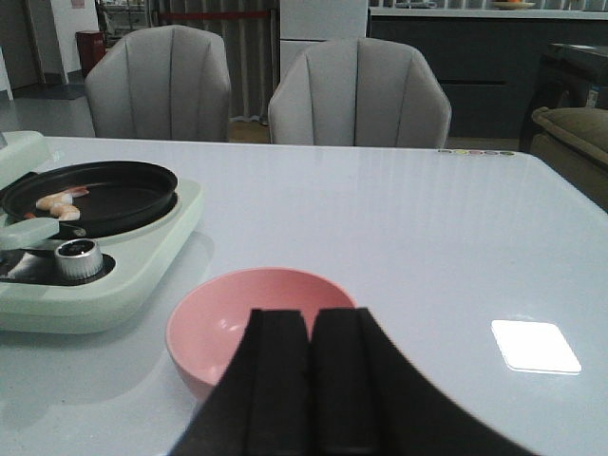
Quick one: the pink bowl or pixel x=326, y=142, which is farther out from the camera? pixel x=326, y=142
